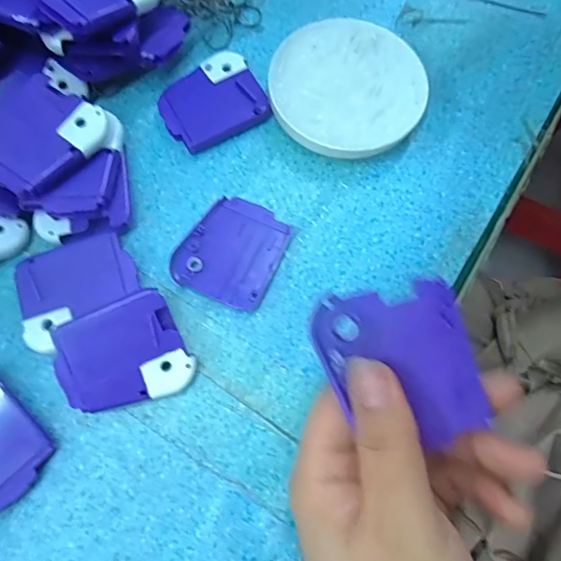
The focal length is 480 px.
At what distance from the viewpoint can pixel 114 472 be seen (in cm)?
23.1

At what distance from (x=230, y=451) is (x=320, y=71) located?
0.216 meters

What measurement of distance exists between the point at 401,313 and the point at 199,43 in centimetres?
22.5

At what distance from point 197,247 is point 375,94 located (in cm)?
14.5

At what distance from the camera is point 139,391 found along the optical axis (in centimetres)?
23.1

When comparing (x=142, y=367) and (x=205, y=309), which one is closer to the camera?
(x=142, y=367)

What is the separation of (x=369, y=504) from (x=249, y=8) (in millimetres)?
301

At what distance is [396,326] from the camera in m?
0.187

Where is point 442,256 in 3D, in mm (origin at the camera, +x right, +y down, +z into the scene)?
(89, -14, 277)

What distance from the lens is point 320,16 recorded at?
32.0 centimetres

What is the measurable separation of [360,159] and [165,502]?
0.697 feet

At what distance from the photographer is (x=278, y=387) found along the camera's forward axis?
250mm

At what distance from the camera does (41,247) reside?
256mm

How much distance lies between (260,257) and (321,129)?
84mm

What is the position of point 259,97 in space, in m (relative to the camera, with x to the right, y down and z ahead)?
(-0.013, -0.110, 0.279)

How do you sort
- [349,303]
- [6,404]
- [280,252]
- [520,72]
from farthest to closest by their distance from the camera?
[520,72] > [280,252] > [6,404] > [349,303]

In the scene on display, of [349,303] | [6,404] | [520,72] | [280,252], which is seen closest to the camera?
[349,303]

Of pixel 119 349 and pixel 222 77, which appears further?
pixel 222 77

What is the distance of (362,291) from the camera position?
26.8 centimetres

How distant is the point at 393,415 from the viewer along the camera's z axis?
0.565 feet

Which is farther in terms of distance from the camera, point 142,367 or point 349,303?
point 142,367

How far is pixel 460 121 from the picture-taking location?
30.4cm

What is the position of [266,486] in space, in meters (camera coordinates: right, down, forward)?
(-0.008, 0.097, 0.237)
